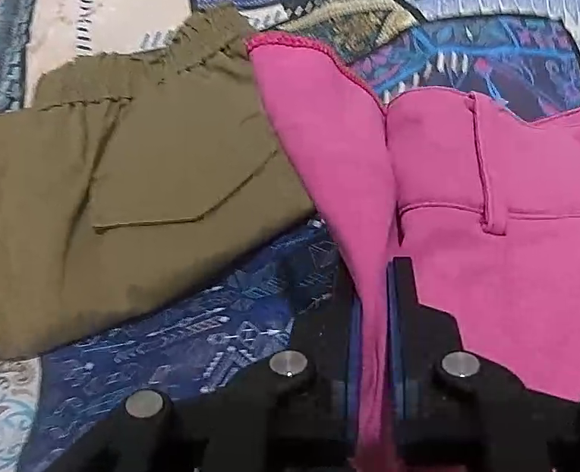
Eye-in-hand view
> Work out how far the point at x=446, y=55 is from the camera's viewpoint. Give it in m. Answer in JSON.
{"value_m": 0.25}
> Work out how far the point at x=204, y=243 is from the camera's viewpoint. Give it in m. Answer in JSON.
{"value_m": 0.24}
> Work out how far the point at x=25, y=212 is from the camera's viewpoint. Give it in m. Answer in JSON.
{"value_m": 0.25}
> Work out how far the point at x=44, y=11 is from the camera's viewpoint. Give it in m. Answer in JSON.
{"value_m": 0.37}
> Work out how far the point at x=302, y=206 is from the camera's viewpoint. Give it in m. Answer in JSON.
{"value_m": 0.24}
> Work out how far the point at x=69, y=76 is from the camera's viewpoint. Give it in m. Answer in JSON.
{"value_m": 0.31}
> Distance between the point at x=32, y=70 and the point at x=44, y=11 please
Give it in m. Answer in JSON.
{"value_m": 0.08}
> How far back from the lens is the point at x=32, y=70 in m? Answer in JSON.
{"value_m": 0.35}
